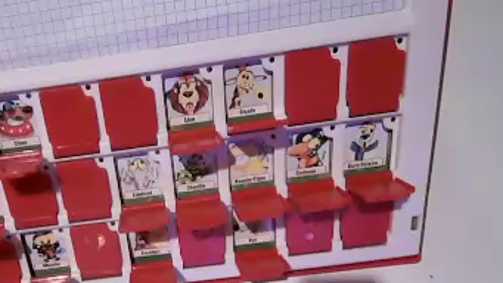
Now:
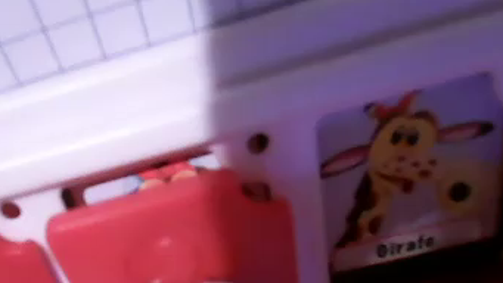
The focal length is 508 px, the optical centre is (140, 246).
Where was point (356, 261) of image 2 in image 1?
[234, 114]
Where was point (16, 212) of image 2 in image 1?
[149, 80]
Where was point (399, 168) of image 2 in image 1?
[245, 85]
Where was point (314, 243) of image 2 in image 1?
[222, 100]
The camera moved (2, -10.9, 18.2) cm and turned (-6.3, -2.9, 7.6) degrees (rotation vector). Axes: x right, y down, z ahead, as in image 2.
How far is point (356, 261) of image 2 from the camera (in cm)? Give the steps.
Match in image 1: (234, 114)
Lens distortion: small
Corrected for the turn = (234, 114) rotated by (6.3, 2.9, -7.6) degrees = (242, 37)
Disparity in y = 37 − 261 = -224 px
Pixels from centre = 37 − 246 = -209 px
Depth = (focal length × move down − pixels from centre × move ahead) / disparity = (508 × (-10.9) − (-209) × 18.2) / (-224) = (-5537.2 − (-3803.8)) / (-224) = -1733.4 / (-224) = 7.7 cm
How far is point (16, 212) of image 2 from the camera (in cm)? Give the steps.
Match in image 1: (149, 80)
Lens distortion: small
Corrected for the turn = (149, 80) rotated by (6.3, 2.9, -7.6) degrees = (149, 14)
Disparity in y = 14 − 212 = -198 px
Pixels from centre = 14 − 246 = -232 px
Depth = (focal length × move down − pixels from centre × move ahead) / disparity = (508 × (-10.9) − (-232) × 18.2) / (-198) = (-5537.2 − (-4222.4)) / (-198) = -1314.8 / (-198) = 6.6 cm
